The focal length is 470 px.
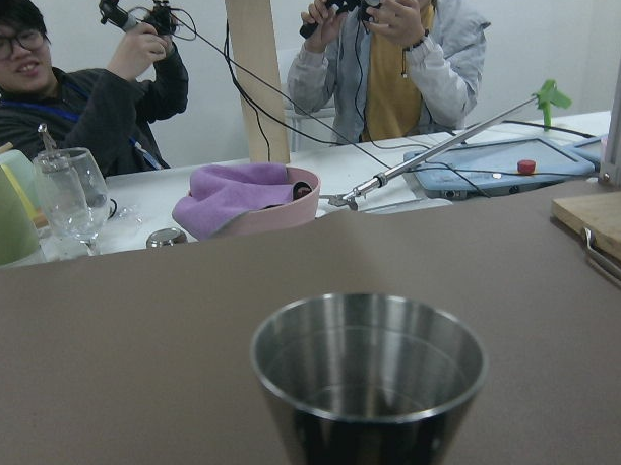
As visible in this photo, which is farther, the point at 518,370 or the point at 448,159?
the point at 448,159

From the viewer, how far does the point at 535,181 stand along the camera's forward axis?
0.79m

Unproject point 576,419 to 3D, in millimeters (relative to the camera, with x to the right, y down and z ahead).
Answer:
(149, 105, 262)

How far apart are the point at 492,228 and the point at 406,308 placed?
29.5 centimetres

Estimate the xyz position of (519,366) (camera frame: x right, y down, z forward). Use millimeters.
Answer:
(135, 86, 303)

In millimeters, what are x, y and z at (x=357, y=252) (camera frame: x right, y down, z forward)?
(46, 19, 462)

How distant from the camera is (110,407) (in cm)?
30.6

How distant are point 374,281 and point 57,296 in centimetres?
29.2

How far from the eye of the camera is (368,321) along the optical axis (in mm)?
226

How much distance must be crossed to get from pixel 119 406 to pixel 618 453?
0.948ft

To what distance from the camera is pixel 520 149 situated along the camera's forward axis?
93.8 centimetres

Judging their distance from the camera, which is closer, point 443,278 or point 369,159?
point 443,278

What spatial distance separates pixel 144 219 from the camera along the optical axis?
85.5 centimetres

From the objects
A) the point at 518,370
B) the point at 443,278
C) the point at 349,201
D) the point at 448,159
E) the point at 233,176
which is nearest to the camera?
the point at 518,370

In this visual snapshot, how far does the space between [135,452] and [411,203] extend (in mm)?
606

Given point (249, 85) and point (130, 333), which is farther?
point (249, 85)

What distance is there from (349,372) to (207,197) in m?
0.44

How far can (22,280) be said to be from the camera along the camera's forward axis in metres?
0.48

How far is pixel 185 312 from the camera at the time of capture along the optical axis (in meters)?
0.40

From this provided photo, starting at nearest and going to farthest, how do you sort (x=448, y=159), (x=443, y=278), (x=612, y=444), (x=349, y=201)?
(x=612, y=444) < (x=443, y=278) < (x=349, y=201) < (x=448, y=159)

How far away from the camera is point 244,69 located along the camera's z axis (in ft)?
3.33

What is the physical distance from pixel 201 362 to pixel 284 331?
0.14 metres

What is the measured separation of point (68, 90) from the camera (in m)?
1.11
